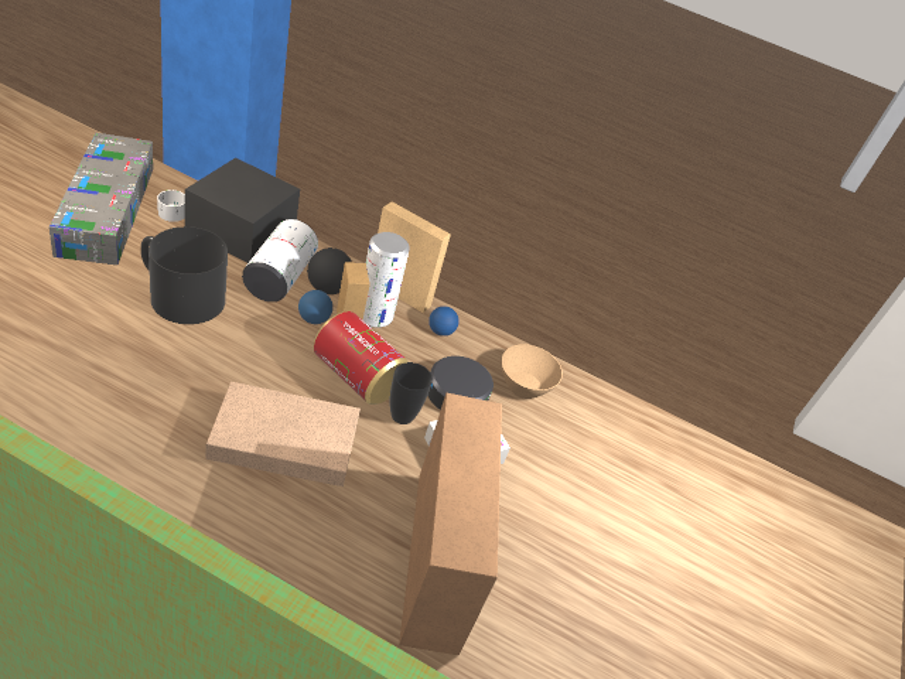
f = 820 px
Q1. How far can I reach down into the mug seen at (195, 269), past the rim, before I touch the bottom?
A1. 8.3 centimetres

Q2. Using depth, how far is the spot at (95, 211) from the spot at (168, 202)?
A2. 14.0 centimetres

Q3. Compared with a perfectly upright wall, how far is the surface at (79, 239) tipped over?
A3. 0 deg

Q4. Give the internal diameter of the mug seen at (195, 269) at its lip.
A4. 9.5 centimetres

